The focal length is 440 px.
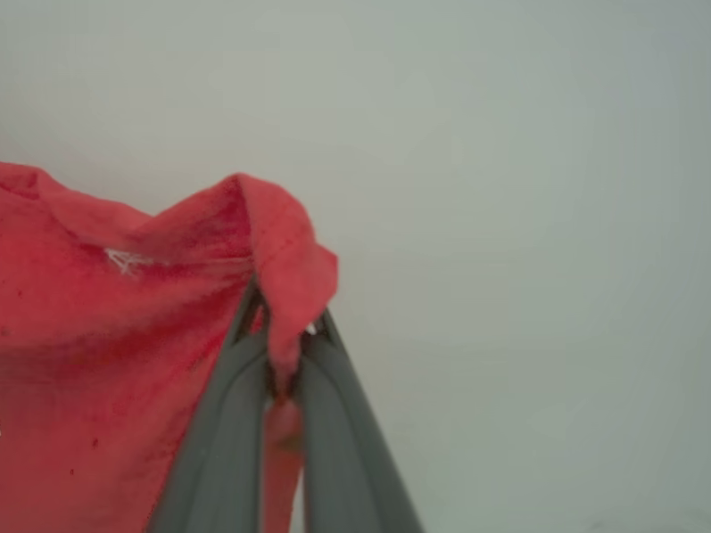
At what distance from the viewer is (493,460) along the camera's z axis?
0.361 m

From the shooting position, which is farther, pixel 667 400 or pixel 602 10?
pixel 667 400

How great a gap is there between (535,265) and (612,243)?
0.043 metres

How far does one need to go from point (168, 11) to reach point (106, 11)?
0.131 ft

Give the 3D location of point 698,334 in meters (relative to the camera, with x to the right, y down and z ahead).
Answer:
(0.214, 0.043, 0.310)

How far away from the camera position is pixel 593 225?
0.923 feet

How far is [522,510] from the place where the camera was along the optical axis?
383mm

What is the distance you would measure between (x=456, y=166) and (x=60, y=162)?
0.861 ft

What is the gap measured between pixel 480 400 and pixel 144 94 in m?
0.312

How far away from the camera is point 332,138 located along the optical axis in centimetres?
26.2

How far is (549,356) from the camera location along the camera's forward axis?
1.047 ft

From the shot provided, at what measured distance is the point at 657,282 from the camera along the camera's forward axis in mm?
295

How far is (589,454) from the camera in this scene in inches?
13.94

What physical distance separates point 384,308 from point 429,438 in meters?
0.119

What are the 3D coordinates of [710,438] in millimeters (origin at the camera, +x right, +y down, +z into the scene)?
(247, 121, 346)

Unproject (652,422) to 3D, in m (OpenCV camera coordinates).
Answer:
(0.205, 0.109, 0.341)

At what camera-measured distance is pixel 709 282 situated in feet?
0.966

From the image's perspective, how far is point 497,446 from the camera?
0.355m

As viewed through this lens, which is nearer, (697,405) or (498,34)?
(498,34)

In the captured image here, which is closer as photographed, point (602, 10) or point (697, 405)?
point (602, 10)

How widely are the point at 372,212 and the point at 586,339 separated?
0.164 m
